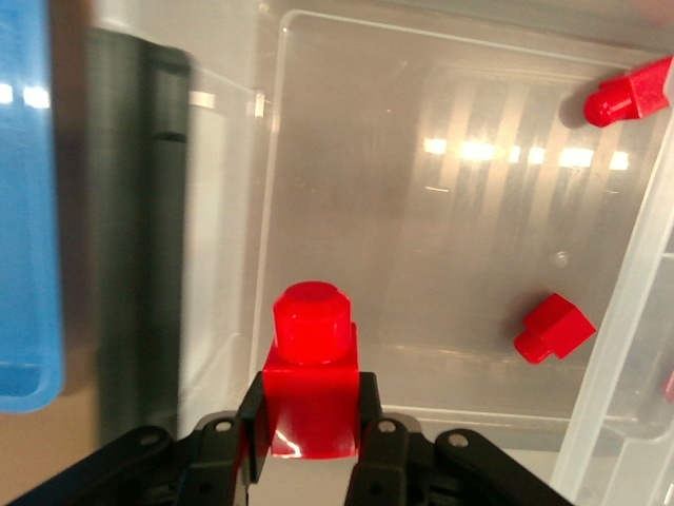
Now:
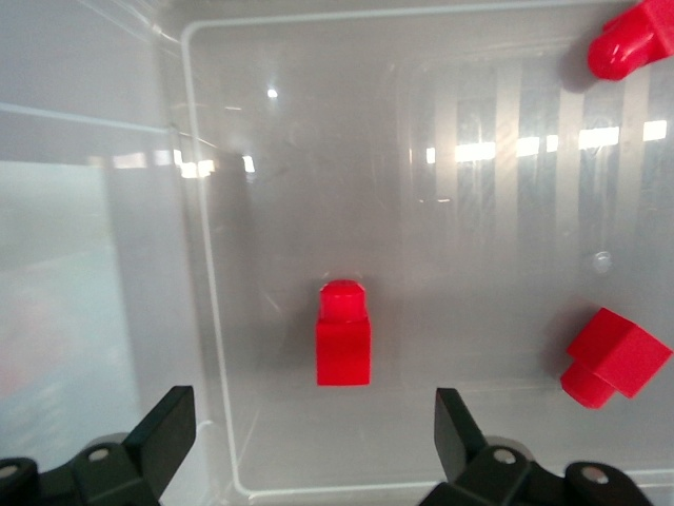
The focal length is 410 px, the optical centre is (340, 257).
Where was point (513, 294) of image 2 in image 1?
[492, 272]
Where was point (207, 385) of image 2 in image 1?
[243, 304]
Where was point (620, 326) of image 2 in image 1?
[564, 307]
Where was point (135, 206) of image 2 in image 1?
[213, 148]
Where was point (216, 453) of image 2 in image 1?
[238, 360]
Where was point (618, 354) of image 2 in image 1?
[559, 326]
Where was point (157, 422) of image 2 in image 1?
on the gripper
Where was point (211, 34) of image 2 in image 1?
[305, 21]
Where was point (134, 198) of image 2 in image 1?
[213, 142]
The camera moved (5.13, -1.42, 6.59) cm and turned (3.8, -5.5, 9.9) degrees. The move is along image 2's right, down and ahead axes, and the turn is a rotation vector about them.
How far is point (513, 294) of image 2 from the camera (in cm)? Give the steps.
Same point in image 1: (492, 272)
Lens distortion: small
Corrected for the turn = (492, 272) rotated by (-3.8, 5.5, -9.9) degrees = (542, 269)
Shift in x = 542 - 513 = 29 px
Pixels from centre = 542 - 340 = 202 px
Depth = (focal length * move right - pixels from centre * move ahead) / shift = (410 * 5.13 - 202 * 6.59) / 29 = (2103.3 - 1331.18) / 29 = 772.12 / 29 = 26.6 cm
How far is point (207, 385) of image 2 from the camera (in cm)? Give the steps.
Same point in image 1: (243, 304)
Lens distortion: small
Corrected for the turn = (243, 304) rotated by (-3.8, 5.5, -9.9) degrees = (294, 343)
Shift in x = 294 - 207 = 87 px
Pixels from centre = 294 - 340 = -46 px
Depth = (focal length * move right - pixels from centre * move ahead) / shift = (410 * 5.13 - (-46) * 6.59) / 87 = (2103.3 - (-303.14)) / 87 = 2406.44 / 87 = 27.7 cm
